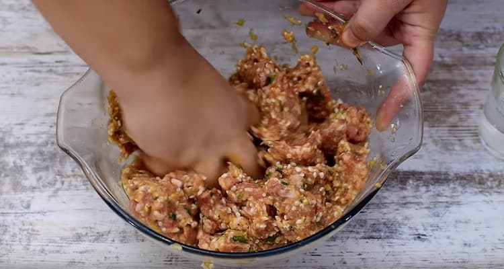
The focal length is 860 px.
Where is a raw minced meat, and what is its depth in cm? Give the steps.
Position in the image: (286, 152)
Endpoints: (145, 223), (365, 114)
Apparent span = sqrt((365 - 145)**2 + (223 - 114)**2) = 246 px
Physical span ~ 17.0 cm
Depth = focal length * physical span / apparent span = 860 * 17.0 / 246 = 59.4 cm
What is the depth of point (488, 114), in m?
0.687
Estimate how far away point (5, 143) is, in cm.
69.7
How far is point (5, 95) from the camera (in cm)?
72.3
